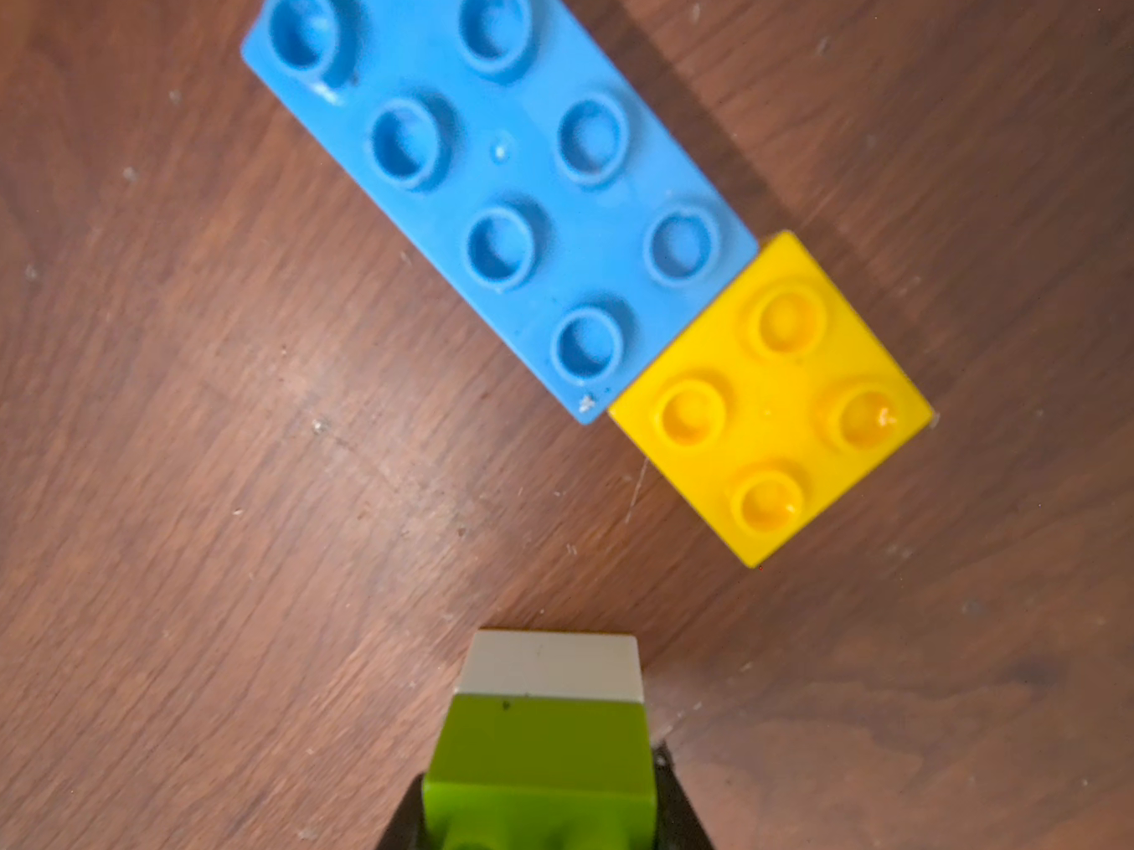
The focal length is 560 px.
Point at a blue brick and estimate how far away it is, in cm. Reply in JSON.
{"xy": [466, 102], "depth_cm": 6.5}
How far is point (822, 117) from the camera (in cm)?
7.9
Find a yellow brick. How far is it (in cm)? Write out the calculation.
Position in the image: (773, 405)
Endpoints: (697, 319), (844, 491)
Apparent size = √((844 − 697)² + (491 − 319)²) = 226 px
Real size ≈ 2.8 cm
Distance = focal length × real size / apparent size = 560 × 2.8 / 226 = 6.9 cm
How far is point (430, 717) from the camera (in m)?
0.11
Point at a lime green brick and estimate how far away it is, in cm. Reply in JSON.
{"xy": [538, 782], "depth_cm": 7.5}
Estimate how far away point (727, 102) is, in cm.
7.9
